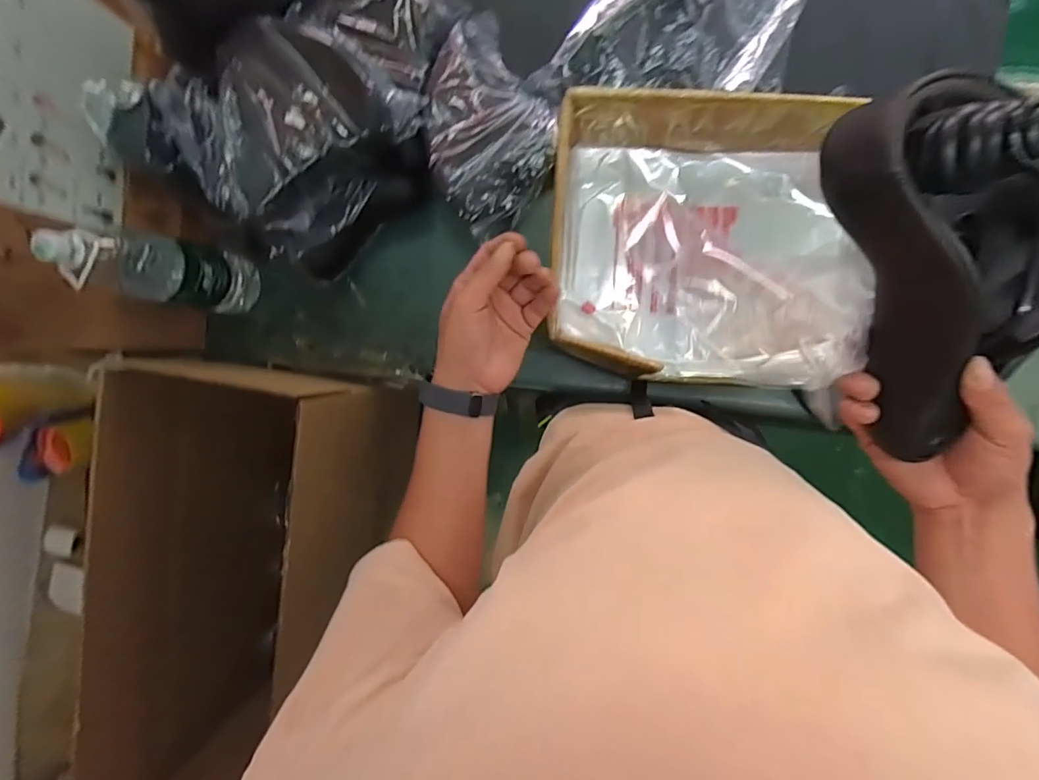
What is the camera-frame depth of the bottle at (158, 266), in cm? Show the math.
Opposite edges: (29, 248), (260, 286)
Physical span across the line of sight ≈ 34.6 cm
Span in pixels = sqrt((260 - 29)^2 + (286 - 248)^2) = 234 px
Focal length ≈ 480 px
Distance = focal length * physical span / span in pixels = 480 * 34.6 / 234 = 71.0 cm
